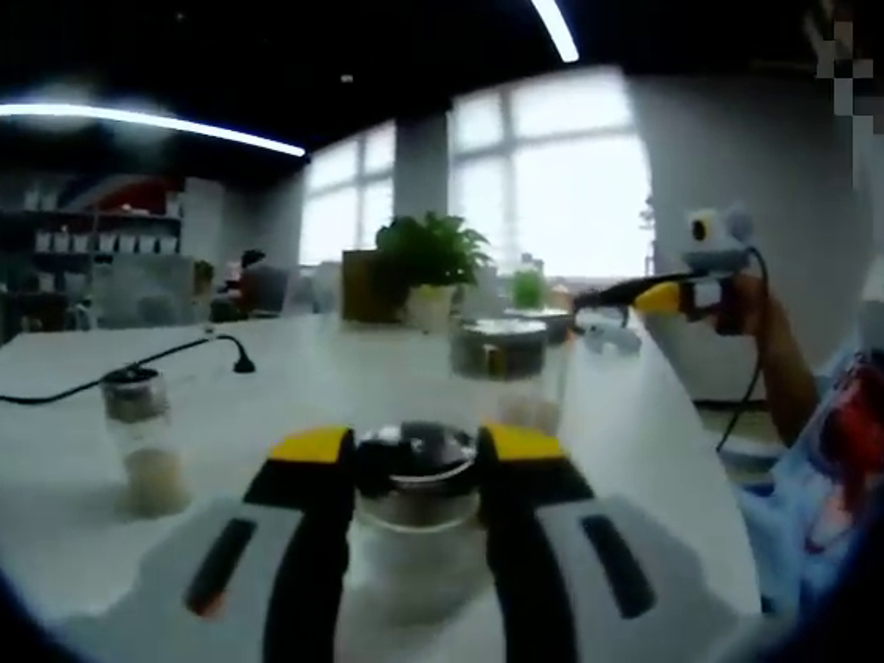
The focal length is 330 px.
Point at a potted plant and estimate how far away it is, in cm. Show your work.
Position in the image: (430, 257)
Endpoints: (396, 302), (454, 216)
Size in pixels = √((454 - 396)² + (302 - 216)²) = 104 px
Actual size ≈ 33.6 cm
Distance from the camera = focal length · actual size / size in pixels = 330 · 33.6 / 104 = 106.6 cm
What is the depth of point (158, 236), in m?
3.539
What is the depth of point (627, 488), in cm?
16.1
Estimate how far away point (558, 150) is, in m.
2.288
